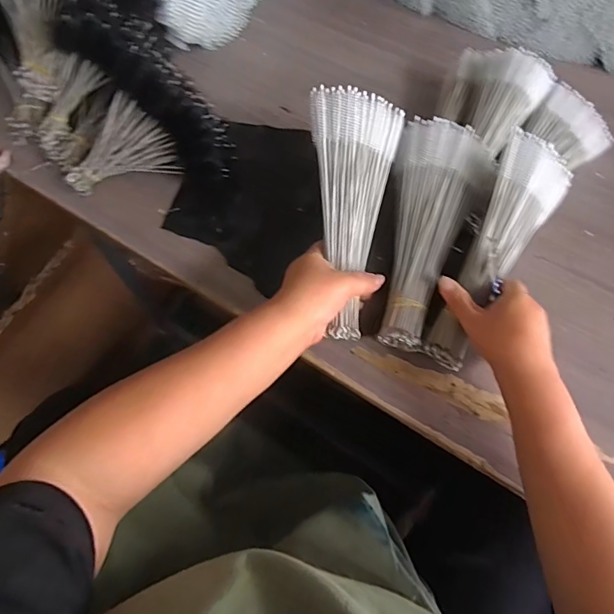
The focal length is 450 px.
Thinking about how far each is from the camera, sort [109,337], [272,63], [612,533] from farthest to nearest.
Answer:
[109,337], [272,63], [612,533]

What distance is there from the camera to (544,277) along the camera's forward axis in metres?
0.543

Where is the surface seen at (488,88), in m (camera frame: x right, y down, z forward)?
(0.240, -0.290, 0.551)

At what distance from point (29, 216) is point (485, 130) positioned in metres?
0.918

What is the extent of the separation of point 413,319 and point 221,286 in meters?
0.229

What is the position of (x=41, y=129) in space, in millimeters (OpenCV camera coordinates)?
(-325, -226, 572)

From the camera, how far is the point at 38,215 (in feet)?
3.243

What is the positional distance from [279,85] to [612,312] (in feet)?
1.807

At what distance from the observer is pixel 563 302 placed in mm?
522

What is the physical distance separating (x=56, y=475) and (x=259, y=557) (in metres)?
0.144

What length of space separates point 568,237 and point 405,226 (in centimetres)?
23.2

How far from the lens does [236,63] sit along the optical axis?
68.2cm

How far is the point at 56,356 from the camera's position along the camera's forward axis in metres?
0.942

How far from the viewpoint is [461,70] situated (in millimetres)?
590

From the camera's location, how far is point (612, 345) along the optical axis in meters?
0.477

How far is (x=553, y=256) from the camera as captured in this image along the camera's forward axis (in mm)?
546

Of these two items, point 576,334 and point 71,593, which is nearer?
point 71,593

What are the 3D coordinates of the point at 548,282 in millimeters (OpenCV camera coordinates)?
(302, -34, 538)

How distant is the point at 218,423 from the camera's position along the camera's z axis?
391mm

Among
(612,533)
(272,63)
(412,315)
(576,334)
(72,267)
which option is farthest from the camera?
(72,267)

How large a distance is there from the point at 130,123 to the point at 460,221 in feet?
1.337

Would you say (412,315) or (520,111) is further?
(520,111)
